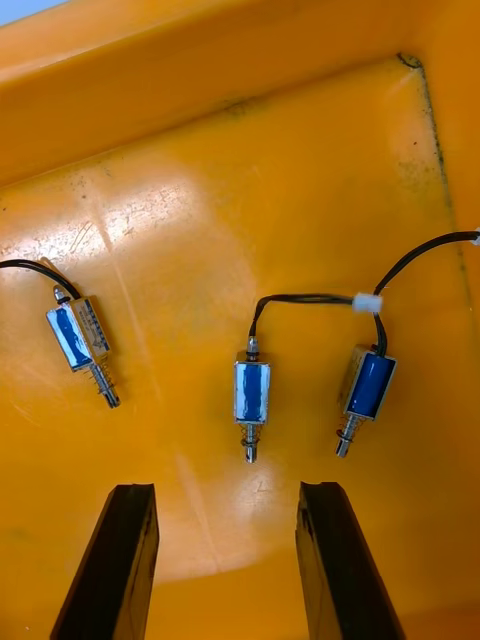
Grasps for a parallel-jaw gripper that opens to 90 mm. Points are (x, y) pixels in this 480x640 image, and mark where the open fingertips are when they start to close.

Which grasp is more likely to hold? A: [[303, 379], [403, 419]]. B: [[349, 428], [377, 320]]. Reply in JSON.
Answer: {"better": "A", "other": "too_narrow"}

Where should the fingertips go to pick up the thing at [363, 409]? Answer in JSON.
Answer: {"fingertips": [[320, 373], [399, 396]]}

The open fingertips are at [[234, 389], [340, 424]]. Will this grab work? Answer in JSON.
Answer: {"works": false, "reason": "blocked"}

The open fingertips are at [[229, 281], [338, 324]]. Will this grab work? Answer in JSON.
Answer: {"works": false, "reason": "misses"}

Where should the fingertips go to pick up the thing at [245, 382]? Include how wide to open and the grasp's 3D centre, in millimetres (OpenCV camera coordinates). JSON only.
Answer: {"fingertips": [[211, 397], [291, 399]], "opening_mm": 38, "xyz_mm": [10, 42, 186]}

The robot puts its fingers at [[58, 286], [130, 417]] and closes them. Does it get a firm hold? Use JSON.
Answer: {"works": false, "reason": "blocked"}

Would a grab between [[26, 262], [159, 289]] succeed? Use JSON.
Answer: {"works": false, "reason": "misses"}

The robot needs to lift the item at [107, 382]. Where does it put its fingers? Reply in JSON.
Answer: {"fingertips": [[57, 368], [134, 337]]}

